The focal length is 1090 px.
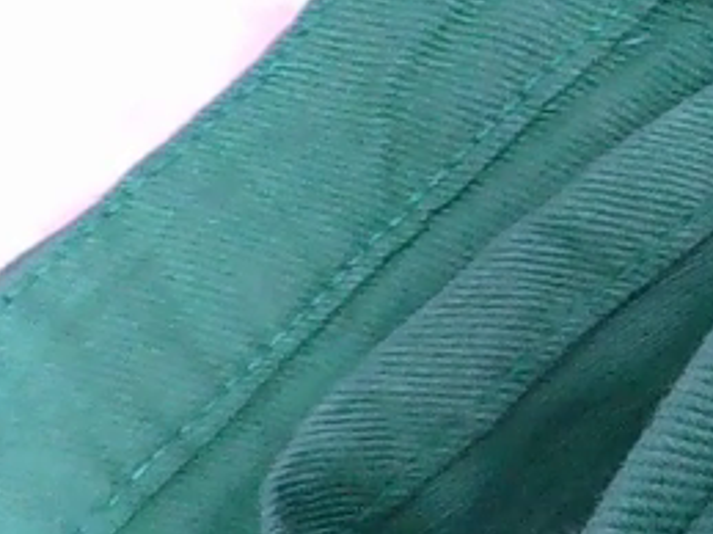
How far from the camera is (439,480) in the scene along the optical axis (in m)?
0.144

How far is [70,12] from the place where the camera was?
6.99 inches

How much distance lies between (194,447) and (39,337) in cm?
2.8

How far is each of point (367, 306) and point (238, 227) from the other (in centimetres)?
2.2

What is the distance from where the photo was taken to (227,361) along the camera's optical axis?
0.509 ft

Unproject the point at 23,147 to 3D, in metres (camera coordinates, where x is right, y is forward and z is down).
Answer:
(-0.051, 0.176, -0.018)

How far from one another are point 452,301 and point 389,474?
25 millimetres

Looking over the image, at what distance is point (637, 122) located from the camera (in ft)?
0.518

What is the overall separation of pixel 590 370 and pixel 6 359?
8.3 cm

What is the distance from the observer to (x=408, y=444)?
0.144 metres

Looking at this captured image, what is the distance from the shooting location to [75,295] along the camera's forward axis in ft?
0.526

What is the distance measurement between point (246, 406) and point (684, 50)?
8.1 centimetres

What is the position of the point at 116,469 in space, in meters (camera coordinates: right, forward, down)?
(-0.033, 0.153, 0.029)

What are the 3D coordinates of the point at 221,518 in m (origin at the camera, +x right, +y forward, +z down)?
(-0.019, 0.151, 0.035)

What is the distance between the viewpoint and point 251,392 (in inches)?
6.06

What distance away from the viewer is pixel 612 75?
0.160 metres

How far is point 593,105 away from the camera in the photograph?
0.522 feet
